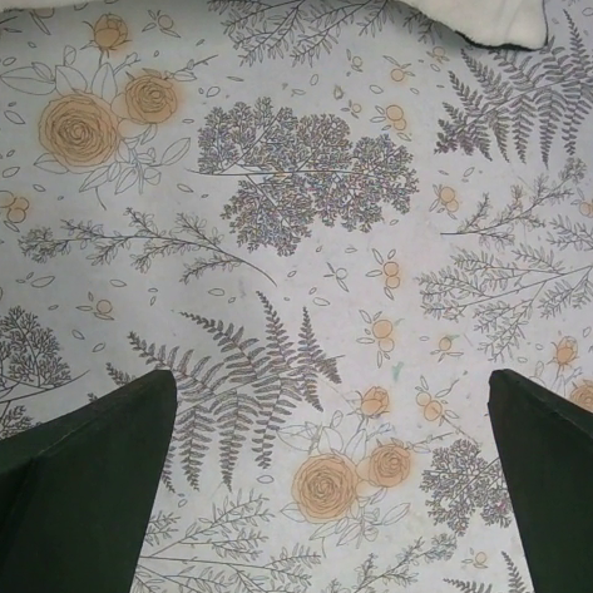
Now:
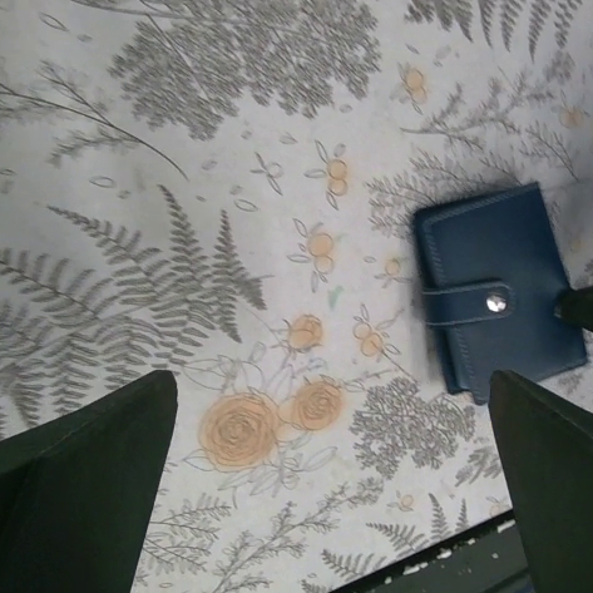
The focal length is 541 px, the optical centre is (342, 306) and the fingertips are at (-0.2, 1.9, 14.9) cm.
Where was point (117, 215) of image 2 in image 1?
[227, 315]
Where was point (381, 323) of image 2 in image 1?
[439, 392]
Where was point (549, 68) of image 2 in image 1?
[563, 172]
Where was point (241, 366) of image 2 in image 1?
[324, 431]
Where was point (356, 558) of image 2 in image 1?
out of view
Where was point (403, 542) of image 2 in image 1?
out of view
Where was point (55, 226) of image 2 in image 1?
[184, 326]
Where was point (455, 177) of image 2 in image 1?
[491, 266]
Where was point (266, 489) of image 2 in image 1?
[350, 540]
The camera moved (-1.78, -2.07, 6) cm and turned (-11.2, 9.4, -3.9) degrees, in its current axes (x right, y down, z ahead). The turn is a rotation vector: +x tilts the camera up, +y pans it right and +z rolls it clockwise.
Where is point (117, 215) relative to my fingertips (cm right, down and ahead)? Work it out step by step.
Same point in image 1: (227, 315)
Lens distortion: small
With the camera's turn undone = (227, 315) rotated by (11.2, -9.4, 3.9) degrees = (130, 194)
Disparity in y = 194 - 215 = -21 px
Pixels from centre = 194 - 306 = -112 px
Depth = (focal length × move down - pixels from centre × move ahead) / disparity = (541 × (-2.07) - (-112) × 6) / (-21) = (-1119.87 - (-672)) / (-21) = -447.87 / (-21) = 21.3 cm
Right of the camera = (x - centre x) × depth / focal length = (117 - 342) × 21.3 / 541 = -8.9 cm
Down from the camera = (y - centre y) × depth / focal length = (215 - 306) × 21.3 / 541 = -3.6 cm
From the fingertips = (right, down, depth) - fingertips = (-8.9, -3.6, 21.3) - (-0.2, 1.9, 14.9) = (-8.7, -5.5, 6.4) cm
Between the fingers? no
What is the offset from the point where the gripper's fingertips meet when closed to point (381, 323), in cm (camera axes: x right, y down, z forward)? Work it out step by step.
Same point in image 1: (439, 392)
Lens distortion: small
With the camera's turn undone = (439, 392) rotated by (11.2, -9.4, 3.9) degrees = (346, 288)
Disparity in x = 346 - 381 = -35 px
Pixels from centre = 346 - 342 = 4 px
Depth = (focal length × move right - pixels from centre × move ahead) / disparity = (541 × (-1.78) - 4 × 6) / (-35) = (-962.98 - 24) / (-35) = -986.98 / (-35) = 28.2 cm
Right of the camera = (x - centre x) × depth / focal length = (381 - 342) × 28.2 / 541 = 2.0 cm
Down from the camera = (y - centre y) × depth / focal length = (323 - 306) × 28.2 / 541 = 0.9 cm
From the fingertips = (right, down, depth) - fingertips = (2.0, 0.9, 28.2) - (-0.2, 1.9, 14.9) = (2.2, -1.0, 13.3) cm
Between the fingers? no
